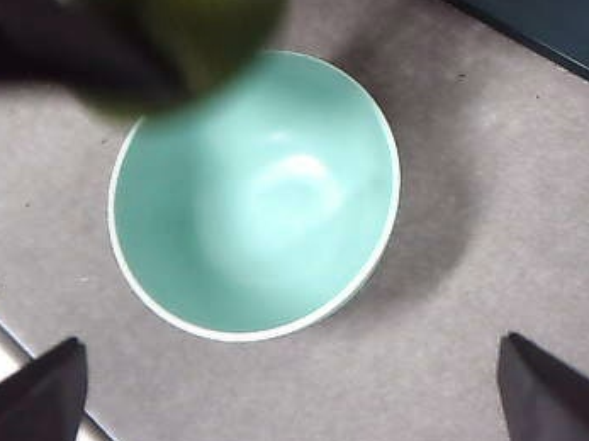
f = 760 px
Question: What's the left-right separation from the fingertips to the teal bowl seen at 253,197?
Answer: 1.8 cm left

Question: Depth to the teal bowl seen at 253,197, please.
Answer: 35.1 cm

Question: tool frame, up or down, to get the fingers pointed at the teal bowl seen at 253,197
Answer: down

